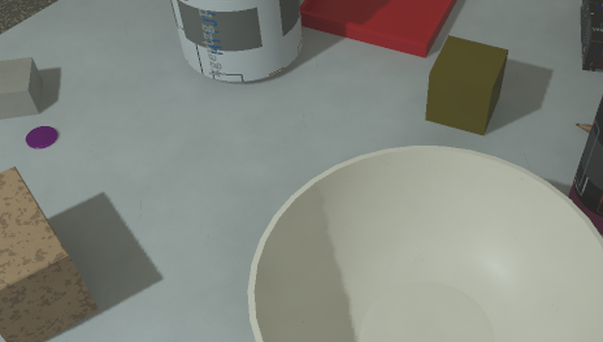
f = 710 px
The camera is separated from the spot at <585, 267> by 34.4 centimeters.
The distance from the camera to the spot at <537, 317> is 36.1 centimeters.
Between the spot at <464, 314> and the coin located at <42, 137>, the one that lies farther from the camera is the coin located at <42, 137>.
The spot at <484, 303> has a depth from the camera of 38.1 centimeters.
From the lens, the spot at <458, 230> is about 39.7 centimeters away.
